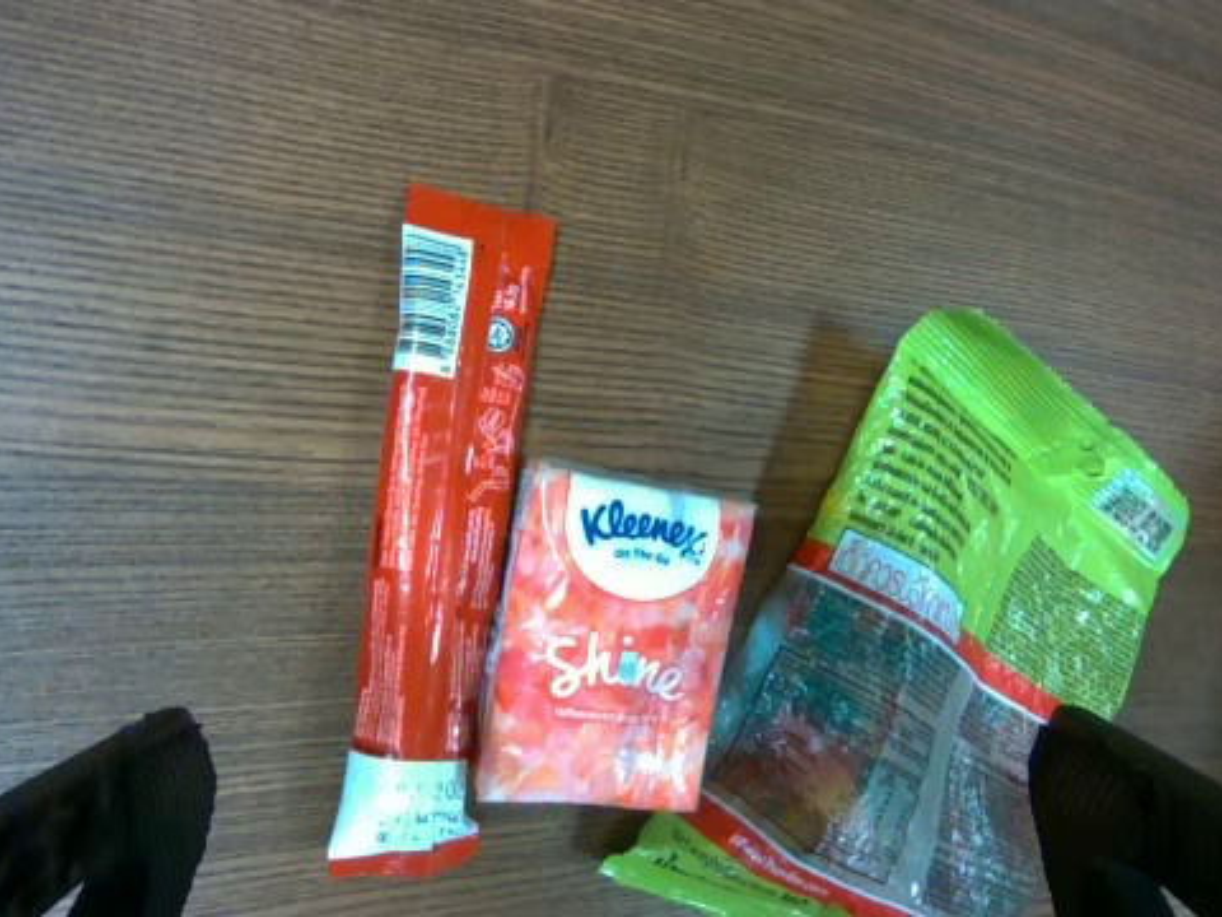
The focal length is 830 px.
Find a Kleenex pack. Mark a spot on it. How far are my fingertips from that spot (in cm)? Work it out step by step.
Where the fingertips would meet: pixel (618, 753), depth: about 9.5 cm
Kleenex pack: pixel (622, 638), depth: about 18.1 cm
Ahead = object depth - fingertip depth = 18.1 - 9.5 = 8.6 cm
Right of the fingertips: about 0.0 cm
Down from the fingertips: about 0.5 cm
Total distance = sqrt(ahead^2 + right^2 + down^2) = sqrt(8.6^2 + 0.0^2 + 0.5^2) = 8.6 cm
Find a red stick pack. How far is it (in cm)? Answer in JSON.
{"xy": [446, 510], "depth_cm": 18.3}
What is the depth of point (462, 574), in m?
0.18
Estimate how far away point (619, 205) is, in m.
0.20
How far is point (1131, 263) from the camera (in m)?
0.27
